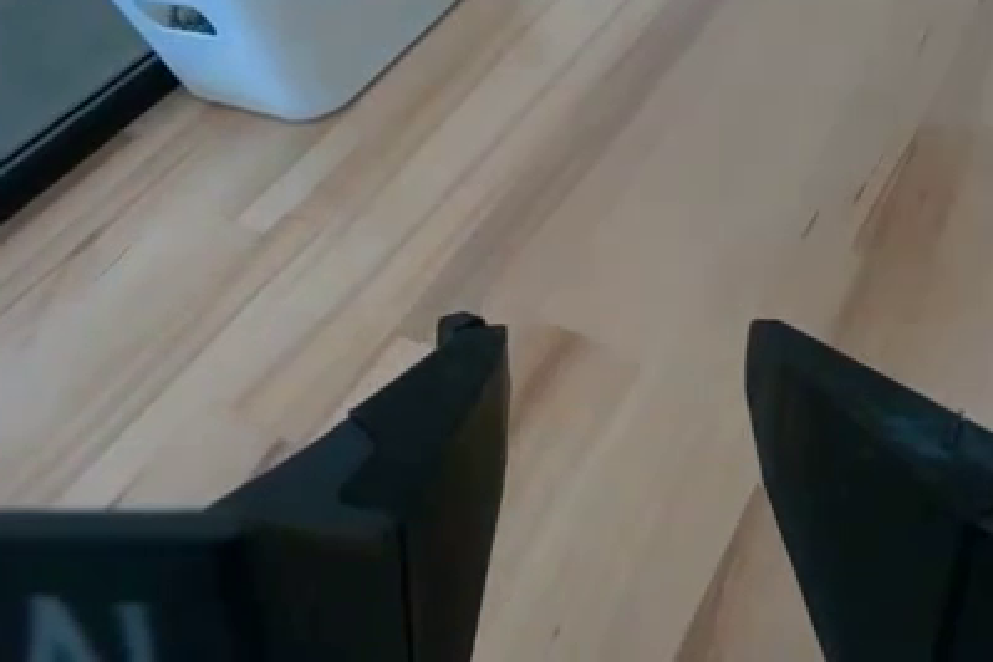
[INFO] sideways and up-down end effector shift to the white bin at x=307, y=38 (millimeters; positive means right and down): [-134, -7]
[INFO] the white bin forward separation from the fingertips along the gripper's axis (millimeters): 291
